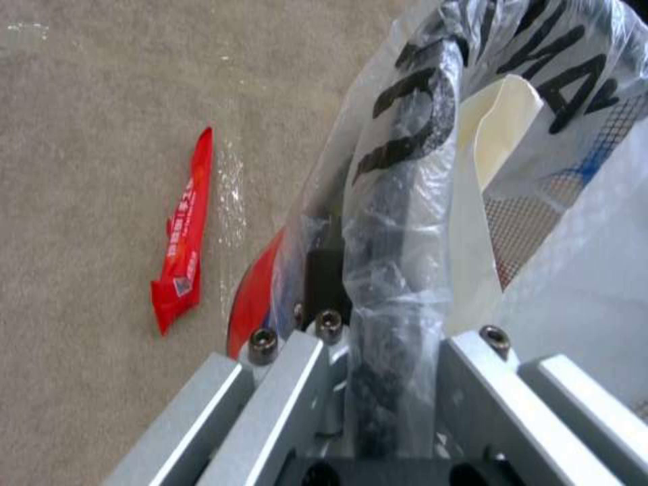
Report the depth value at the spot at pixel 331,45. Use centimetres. roughly 73.9 cm
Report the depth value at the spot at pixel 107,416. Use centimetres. roughly 37.0 cm
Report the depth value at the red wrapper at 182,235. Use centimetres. roughly 43.7 cm
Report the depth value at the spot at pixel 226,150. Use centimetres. roughly 54.6 cm
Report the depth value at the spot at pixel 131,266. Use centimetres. roughly 43.1 cm
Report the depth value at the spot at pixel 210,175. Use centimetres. roughly 49.3 cm
